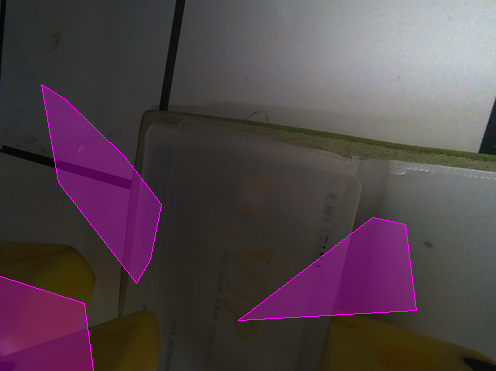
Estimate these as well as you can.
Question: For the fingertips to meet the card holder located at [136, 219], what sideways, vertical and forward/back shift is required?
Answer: 1.3 inches left, 0.6 inches up, 1.4 inches forward

